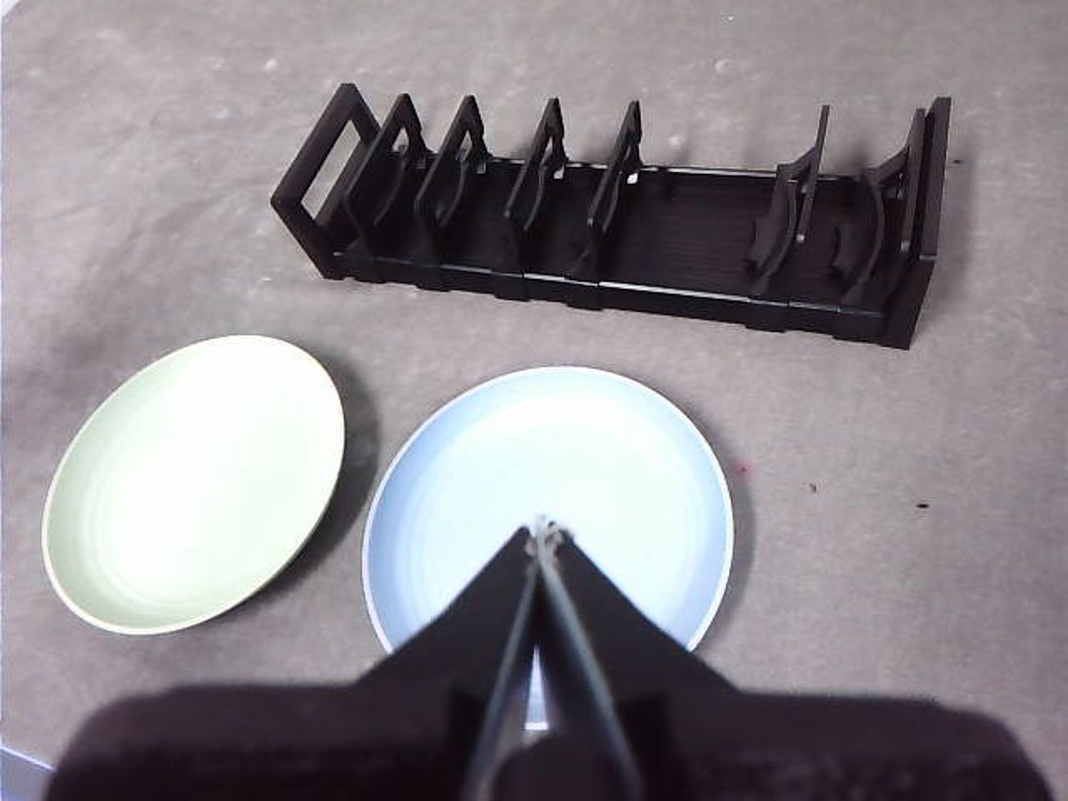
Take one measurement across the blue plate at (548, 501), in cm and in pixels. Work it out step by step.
Real size ≈ 20.1 cm
Edge pixels: (370, 509), (731, 507)
Size in the image = √((731 - 370)² + (509 - 507)²) = 361 px
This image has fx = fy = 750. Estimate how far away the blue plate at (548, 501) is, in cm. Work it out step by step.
Distance = focal length × real size / size in the image = 750 × 20.1 / 361 = 41.8 cm
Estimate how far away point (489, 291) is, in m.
0.518
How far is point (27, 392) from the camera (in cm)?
56.7
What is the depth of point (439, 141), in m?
0.614
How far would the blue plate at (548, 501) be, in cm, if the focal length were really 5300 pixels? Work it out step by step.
Distance = focal length × real size / size in the image = 5300 × 20.1 / 361 = 295.1 cm
